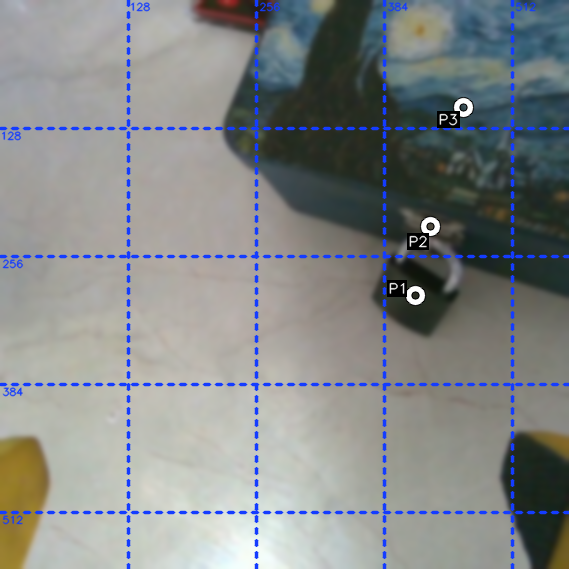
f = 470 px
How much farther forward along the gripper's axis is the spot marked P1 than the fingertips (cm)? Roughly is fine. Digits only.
10

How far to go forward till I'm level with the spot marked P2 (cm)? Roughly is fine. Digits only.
9

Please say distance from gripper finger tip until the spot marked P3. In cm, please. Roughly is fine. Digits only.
13

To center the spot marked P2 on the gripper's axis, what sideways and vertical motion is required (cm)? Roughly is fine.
right by 6, up by 2

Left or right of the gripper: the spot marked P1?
right

